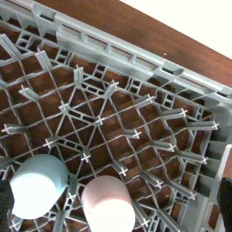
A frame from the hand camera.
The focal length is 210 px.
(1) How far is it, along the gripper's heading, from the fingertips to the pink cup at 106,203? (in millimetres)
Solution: 113 mm.
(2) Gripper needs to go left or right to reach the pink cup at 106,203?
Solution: Left.
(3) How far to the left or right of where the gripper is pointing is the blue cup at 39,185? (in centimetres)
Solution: Left by 9 cm.
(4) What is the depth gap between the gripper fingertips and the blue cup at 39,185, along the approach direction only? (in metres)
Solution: 0.11 m.
